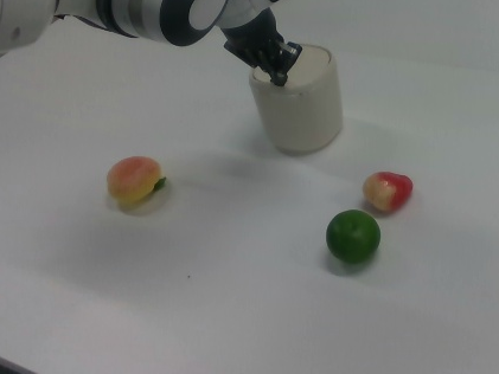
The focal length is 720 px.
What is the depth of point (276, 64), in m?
1.078
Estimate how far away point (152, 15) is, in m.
0.815
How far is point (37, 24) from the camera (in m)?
0.650
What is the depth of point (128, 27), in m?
0.849
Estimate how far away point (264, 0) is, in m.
0.946
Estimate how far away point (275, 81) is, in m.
1.106
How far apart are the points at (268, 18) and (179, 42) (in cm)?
17.5
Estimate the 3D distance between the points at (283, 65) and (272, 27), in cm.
7.0
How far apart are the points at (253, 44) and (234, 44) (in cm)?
2.8
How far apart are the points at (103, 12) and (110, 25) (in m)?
0.019
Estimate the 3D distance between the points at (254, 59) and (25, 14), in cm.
45.0
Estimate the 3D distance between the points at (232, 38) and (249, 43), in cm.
2.3
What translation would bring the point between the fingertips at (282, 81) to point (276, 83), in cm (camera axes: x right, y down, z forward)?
-0.8, 0.4, -1.2
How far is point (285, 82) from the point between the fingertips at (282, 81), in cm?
1.9
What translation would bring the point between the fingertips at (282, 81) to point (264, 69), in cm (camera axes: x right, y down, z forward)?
-2.3, -1.7, -4.0
